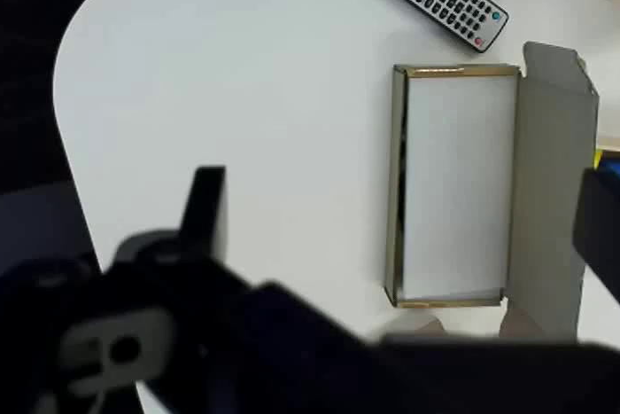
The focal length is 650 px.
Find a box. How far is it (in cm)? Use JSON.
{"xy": [491, 124], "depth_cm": 67.0}
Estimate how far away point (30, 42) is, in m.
1.38
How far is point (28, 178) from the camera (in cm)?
143.5
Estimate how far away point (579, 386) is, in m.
0.09
